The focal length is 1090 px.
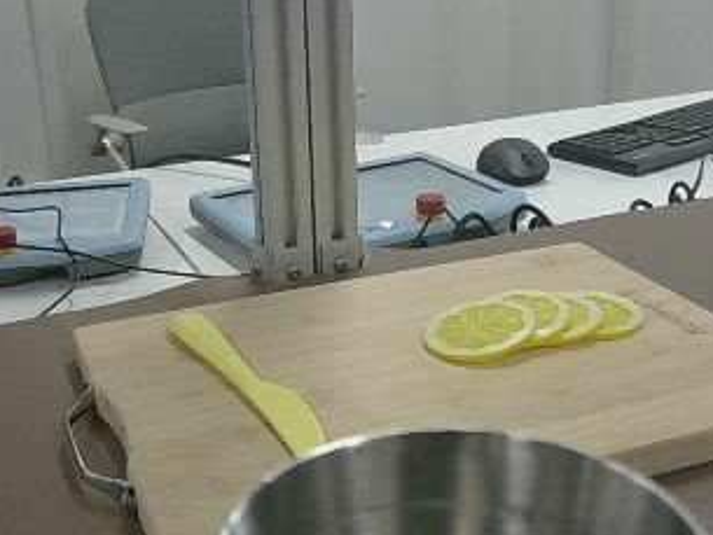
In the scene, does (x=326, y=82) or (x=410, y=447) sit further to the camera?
(x=326, y=82)

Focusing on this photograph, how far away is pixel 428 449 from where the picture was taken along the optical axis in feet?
0.804

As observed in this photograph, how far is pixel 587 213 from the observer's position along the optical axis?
115.2cm

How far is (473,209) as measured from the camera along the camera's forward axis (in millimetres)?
1076

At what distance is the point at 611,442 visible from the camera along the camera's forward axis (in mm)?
469

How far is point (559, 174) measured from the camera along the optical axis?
4.262ft

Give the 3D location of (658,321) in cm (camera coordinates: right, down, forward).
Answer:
(16.4, 2.9, 59.1)

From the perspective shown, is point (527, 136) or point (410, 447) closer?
point (410, 447)

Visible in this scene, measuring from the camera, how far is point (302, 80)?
651 millimetres

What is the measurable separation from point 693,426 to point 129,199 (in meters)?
0.762

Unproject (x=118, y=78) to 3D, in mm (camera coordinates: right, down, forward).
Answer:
(-502, -399, 2302)

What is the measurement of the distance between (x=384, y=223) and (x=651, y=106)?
2.337 ft

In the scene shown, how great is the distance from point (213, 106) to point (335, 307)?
1.838 meters

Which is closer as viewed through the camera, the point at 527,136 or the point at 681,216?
the point at 681,216

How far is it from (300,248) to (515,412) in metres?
0.228

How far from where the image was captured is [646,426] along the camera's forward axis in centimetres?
48.4

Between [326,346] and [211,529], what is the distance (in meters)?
0.169

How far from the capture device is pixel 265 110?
65.1 centimetres

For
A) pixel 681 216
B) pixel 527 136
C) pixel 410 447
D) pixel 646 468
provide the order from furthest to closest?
1. pixel 527 136
2. pixel 681 216
3. pixel 646 468
4. pixel 410 447

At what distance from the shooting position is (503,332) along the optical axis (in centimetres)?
56.0

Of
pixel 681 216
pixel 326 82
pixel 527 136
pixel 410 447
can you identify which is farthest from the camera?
pixel 527 136

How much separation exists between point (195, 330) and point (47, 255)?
0.454m

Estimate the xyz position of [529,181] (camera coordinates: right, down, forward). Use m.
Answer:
(0.199, -0.099, 1.252)
